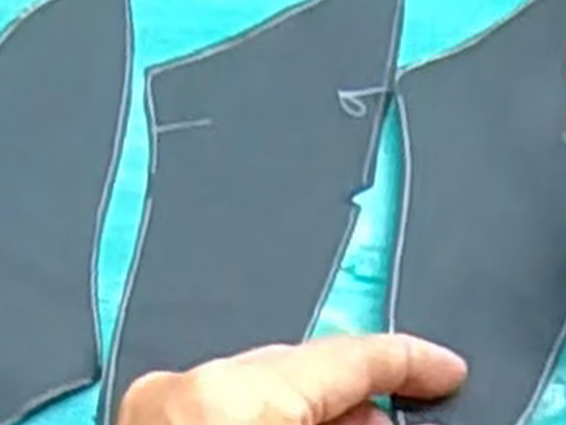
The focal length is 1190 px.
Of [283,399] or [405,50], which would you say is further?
[405,50]

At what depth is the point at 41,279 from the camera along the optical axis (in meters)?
0.345

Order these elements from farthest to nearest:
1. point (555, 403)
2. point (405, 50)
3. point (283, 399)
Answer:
point (405, 50), point (555, 403), point (283, 399)

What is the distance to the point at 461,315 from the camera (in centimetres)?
35.3

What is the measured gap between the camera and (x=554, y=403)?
358mm

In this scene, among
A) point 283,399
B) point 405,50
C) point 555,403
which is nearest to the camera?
point 283,399

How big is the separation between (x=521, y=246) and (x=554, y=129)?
0.041m

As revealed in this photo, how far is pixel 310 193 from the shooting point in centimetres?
37.4

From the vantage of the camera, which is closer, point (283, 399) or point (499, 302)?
point (283, 399)

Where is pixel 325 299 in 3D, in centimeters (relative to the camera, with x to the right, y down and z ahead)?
(1.2, 2.6, 35.9)

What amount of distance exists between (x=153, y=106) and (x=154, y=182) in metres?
0.026

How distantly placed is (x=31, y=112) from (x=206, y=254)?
2.80 inches

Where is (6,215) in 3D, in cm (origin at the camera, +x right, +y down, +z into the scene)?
(-8.3, 0.1, 35.2)

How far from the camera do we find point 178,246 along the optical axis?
1.175 feet

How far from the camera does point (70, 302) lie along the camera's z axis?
13.54 inches

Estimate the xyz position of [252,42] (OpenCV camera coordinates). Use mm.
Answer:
(-10, -55, 395)

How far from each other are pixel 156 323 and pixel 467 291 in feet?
0.298

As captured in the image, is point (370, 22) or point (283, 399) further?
point (370, 22)

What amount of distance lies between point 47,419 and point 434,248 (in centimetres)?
12.4

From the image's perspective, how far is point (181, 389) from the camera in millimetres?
276

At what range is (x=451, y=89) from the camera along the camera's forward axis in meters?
0.385

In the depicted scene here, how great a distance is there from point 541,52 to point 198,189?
116 millimetres

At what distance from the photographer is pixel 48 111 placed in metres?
0.370
